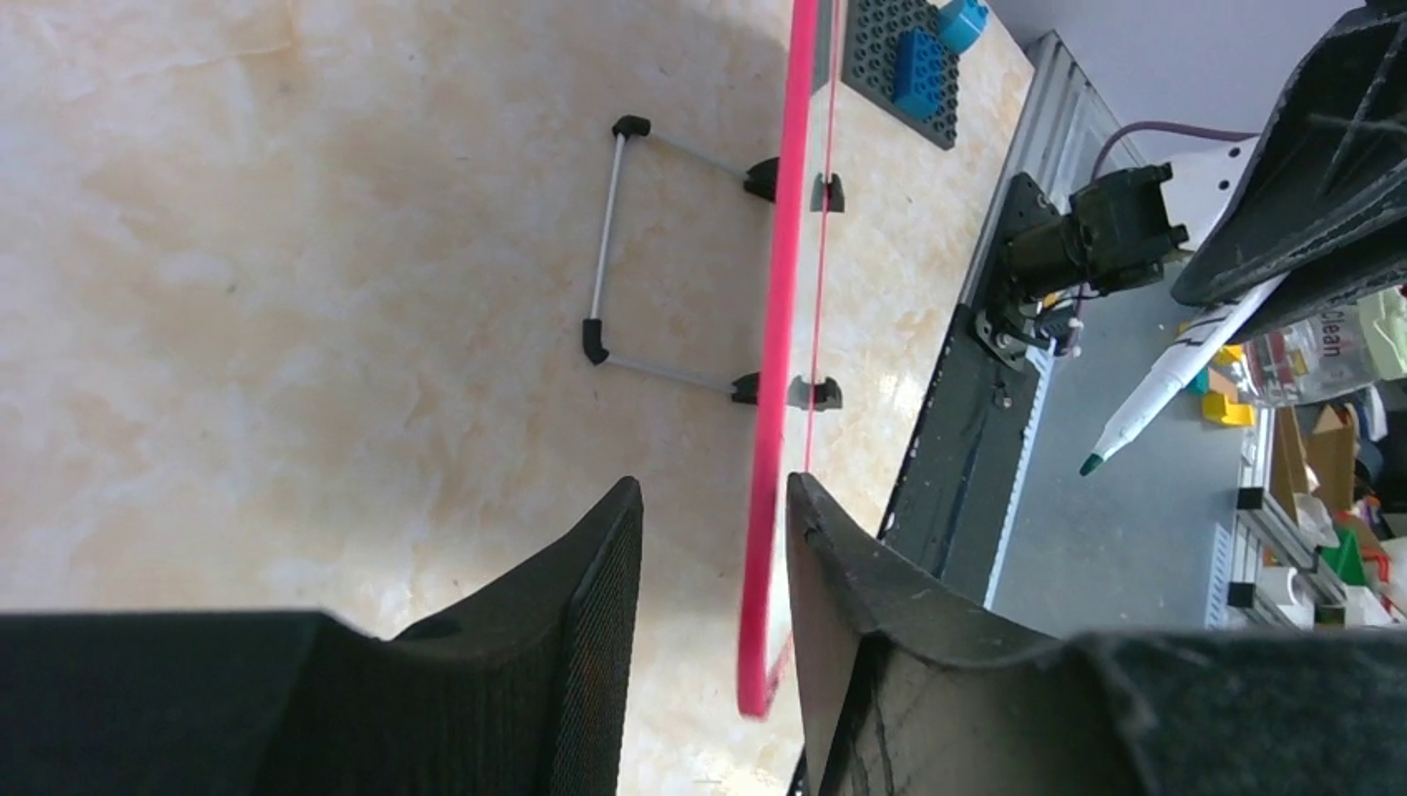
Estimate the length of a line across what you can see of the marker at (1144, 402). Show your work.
Real span ≈ 6.4 cm
Opposite edges: (1080, 473), (1242, 295)
Apparent span = sqrt((1242 - 1080)^2 + (473 - 295)^2) = 241 px
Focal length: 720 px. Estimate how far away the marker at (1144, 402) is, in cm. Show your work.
Distance = focal length * real span / apparent span = 720 * 6.4 / 241 = 19.1 cm
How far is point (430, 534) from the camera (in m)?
0.342
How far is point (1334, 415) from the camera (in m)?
2.817
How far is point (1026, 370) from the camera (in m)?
0.639
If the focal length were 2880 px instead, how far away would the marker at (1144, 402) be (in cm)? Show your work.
Distance = focal length * real span / apparent span = 2880 * 6.4 / 241 = 76.5 cm
